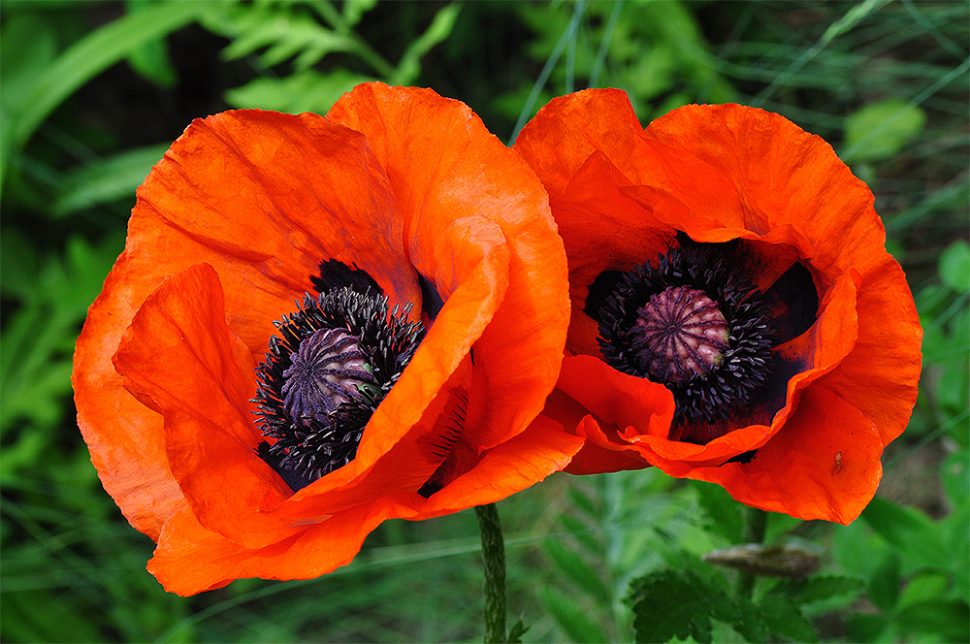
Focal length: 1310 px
the ring of stamens at column 329, row 380 max extent (metres): 0.04
the crinkled petal at column 252, row 250 width (real) (metres): 0.09
the orange poppy flower at column 337, row 352 distance to camera (metres): 0.28
estimated width of the orange poppy flower at column 337, row 352 (metres): 0.11
